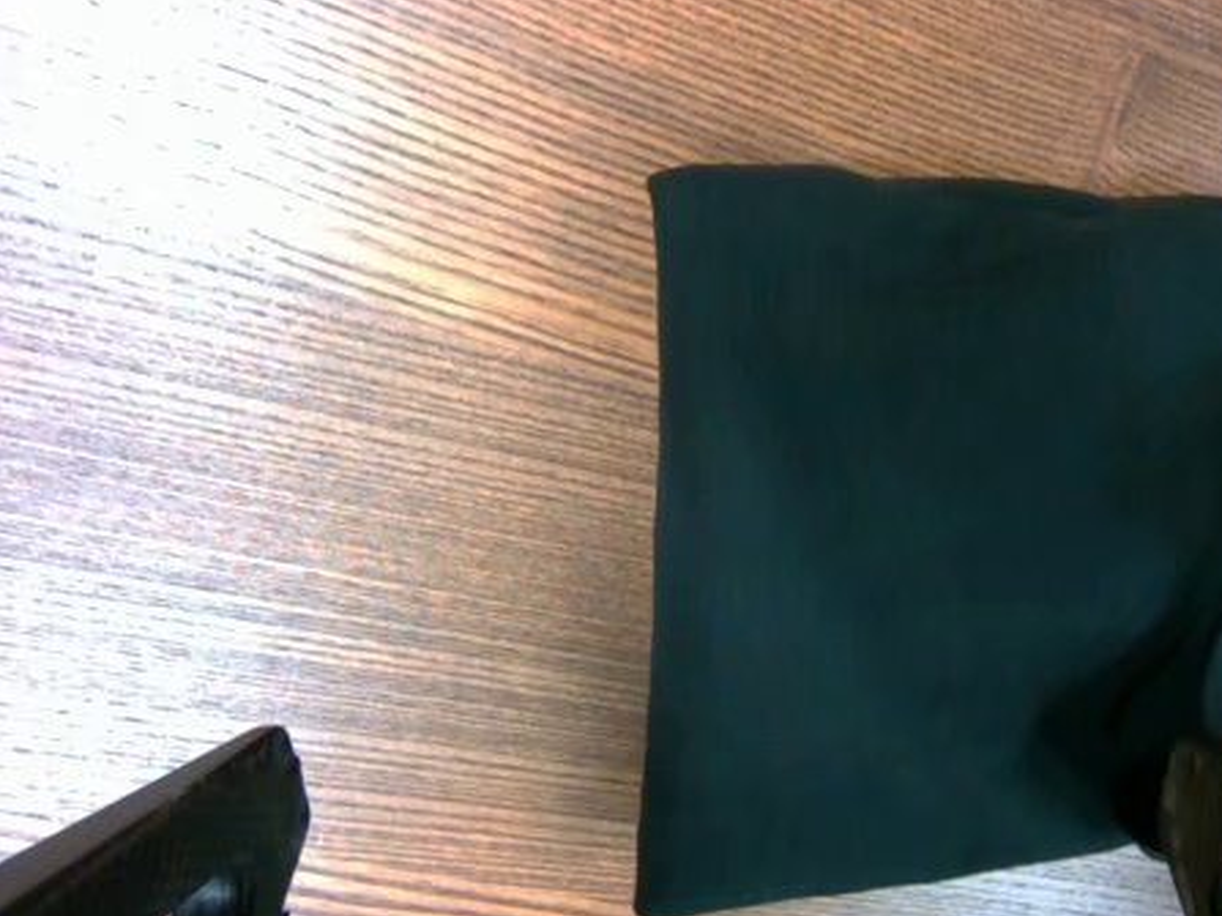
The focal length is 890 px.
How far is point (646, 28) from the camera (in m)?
0.171
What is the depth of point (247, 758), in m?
0.085
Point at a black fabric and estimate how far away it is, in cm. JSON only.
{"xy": [1135, 474], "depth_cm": 21.3}
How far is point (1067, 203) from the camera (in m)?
0.195
